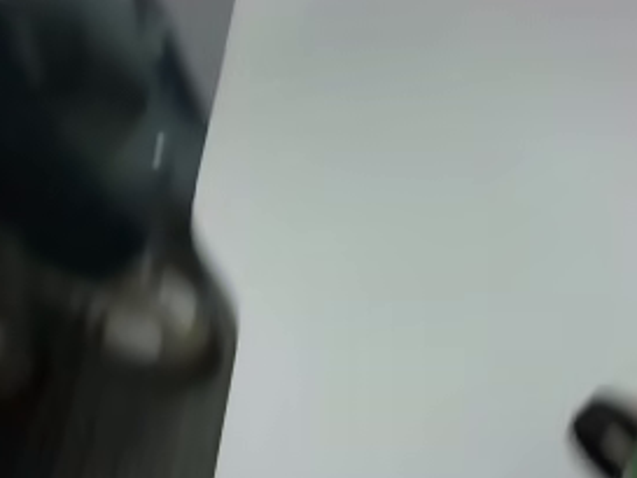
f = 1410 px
pixel x=52, y=378 behind pixel x=540, y=185 (depth): 1058mm.
pixel x=281, y=61 behind pixel x=311, y=406 (depth): 113mm.
pixel x=367, y=190 behind pixel x=472, y=411 (depth): 71mm.
Distance (pixel x=52, y=378, pixel x=376, y=43): 1062mm.
pixel x=376, y=43 depth estimate: 536mm.
